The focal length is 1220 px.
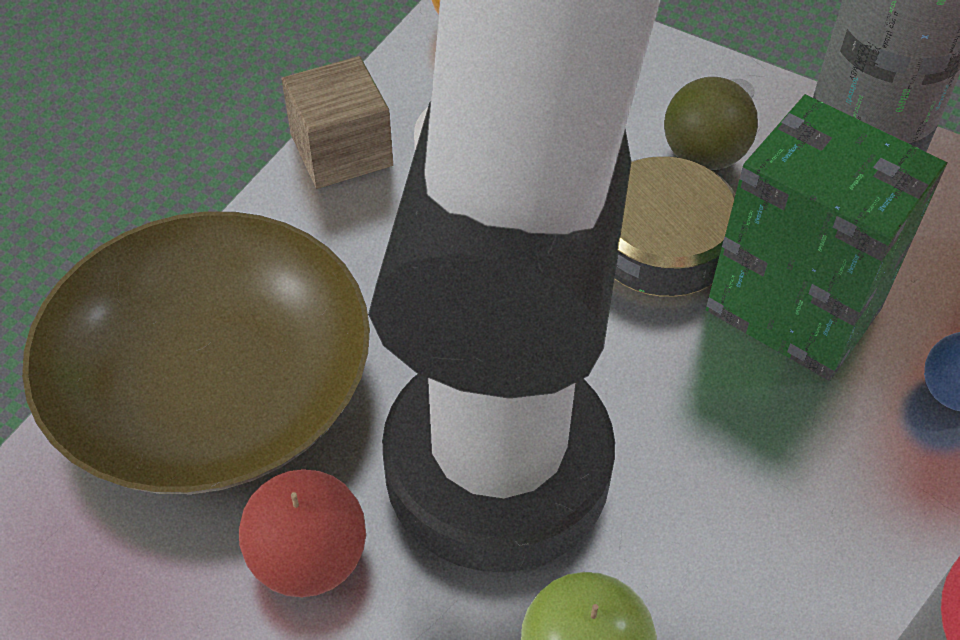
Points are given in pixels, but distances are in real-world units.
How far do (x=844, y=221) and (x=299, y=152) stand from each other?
1.137 ft

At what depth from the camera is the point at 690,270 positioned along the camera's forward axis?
682 mm

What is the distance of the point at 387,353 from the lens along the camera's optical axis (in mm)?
681

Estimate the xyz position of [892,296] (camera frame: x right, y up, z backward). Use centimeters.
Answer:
(23.9, 1.4, -70.6)

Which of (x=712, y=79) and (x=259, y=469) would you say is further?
(x=712, y=79)

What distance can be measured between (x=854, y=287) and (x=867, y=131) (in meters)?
0.079

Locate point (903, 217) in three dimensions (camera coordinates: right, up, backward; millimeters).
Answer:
(201, 49, -580)

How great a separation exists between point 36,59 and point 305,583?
183.6 centimetres

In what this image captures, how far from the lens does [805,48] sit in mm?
2186

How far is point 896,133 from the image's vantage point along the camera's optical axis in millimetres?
715

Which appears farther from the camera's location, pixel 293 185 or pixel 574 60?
pixel 293 185

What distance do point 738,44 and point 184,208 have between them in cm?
101.6

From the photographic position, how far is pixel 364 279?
71.1 cm

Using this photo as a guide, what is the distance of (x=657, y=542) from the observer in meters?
0.613

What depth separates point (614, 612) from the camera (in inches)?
20.96

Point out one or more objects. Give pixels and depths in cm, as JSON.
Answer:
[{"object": "bowl", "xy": [196, 352], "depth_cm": 67.5}, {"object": "box", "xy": [820, 233], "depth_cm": 60.0}]

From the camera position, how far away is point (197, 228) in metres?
0.690

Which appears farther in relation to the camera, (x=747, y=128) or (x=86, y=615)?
(x=747, y=128)
